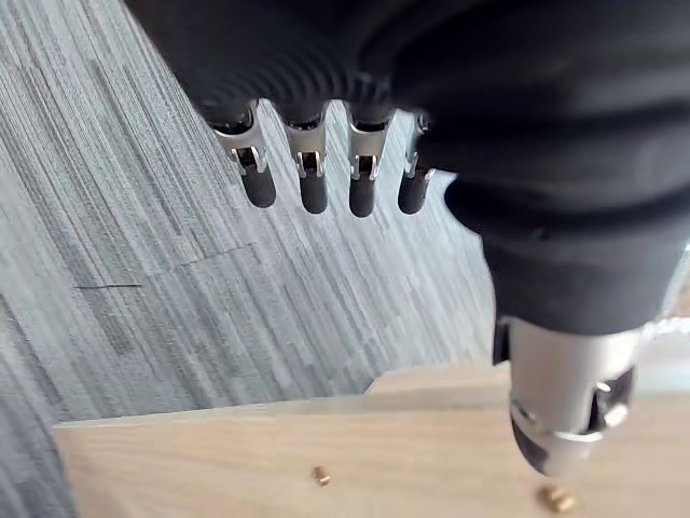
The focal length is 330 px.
Q1. Could you estimate how far point 120,101 is from the camera?
A1. 770 millimetres

Q2. What's the camera depth reading for point 500,441?
A2. 111 millimetres

Q3. Give the depth of point 90,307 relative to the camera.
A3. 619 millimetres

Q4. Depth of point 95,169 minus depth of point 656,452?
A4. 600 millimetres

Q5. Which is the closer of the two, point 268,317 or point 362,89?
A5. point 362,89

